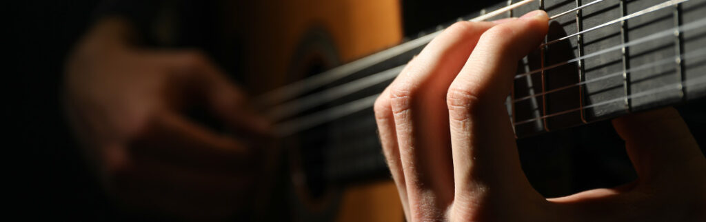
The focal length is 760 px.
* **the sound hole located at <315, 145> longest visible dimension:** 0.095 m
